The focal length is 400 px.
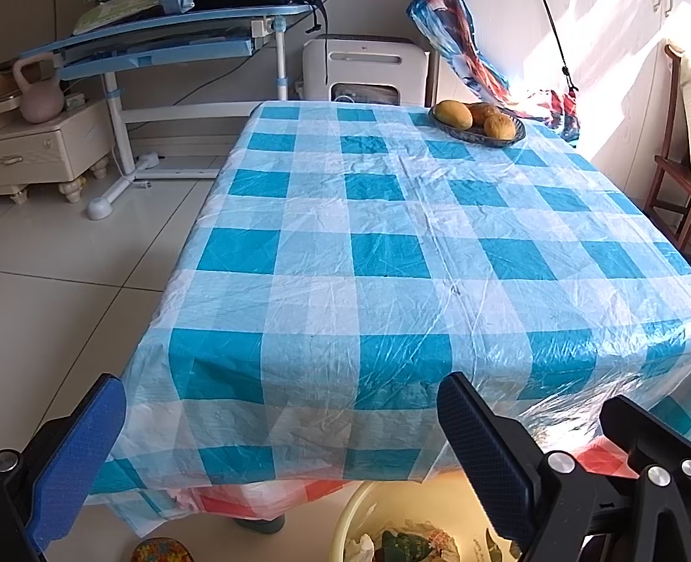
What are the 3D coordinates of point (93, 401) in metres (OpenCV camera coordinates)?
(-0.063, 0.032, 0.084)

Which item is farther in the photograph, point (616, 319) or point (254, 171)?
point (254, 171)

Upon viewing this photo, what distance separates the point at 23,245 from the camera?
962 millimetres

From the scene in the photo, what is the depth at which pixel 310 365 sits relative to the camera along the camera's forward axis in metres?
0.220

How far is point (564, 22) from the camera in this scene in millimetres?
863

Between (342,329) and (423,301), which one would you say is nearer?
(342,329)

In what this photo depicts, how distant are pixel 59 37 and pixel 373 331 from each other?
170.8 cm

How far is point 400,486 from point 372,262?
27.9cm

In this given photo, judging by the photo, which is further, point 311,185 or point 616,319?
point 311,185

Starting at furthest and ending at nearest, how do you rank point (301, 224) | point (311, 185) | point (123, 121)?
point (123, 121)
point (311, 185)
point (301, 224)

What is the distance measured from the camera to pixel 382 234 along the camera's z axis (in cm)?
32.0

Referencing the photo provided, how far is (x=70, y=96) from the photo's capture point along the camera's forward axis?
1.075 metres

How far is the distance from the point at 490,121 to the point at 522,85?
0.686 meters

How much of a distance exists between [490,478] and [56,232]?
134.0 centimetres

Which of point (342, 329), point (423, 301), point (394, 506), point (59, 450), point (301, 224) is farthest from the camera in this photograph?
point (394, 506)

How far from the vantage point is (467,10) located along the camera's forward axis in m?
0.865

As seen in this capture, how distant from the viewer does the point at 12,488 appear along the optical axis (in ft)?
0.170

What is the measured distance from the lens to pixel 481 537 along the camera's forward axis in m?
0.413

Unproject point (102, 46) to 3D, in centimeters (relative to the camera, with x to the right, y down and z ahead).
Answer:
(-64.1, -64.9, 81.3)

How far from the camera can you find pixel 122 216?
3.622 feet

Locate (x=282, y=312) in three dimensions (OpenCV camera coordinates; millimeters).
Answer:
(-38, 19, 242)

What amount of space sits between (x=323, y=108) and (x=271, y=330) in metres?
0.444

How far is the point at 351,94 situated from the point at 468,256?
0.937 metres
